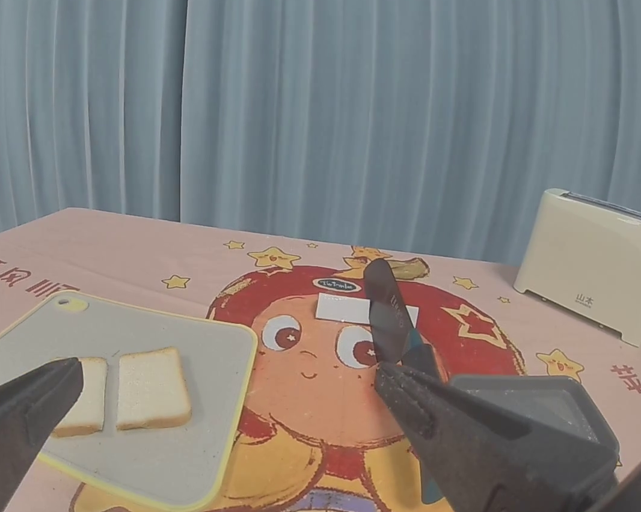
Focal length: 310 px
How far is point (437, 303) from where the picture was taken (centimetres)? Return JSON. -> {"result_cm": 43}
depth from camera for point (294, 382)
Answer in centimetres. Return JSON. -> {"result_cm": 27}
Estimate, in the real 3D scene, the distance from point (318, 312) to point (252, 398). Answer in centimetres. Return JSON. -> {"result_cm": 14}
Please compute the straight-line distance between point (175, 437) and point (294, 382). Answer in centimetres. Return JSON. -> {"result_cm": 11}
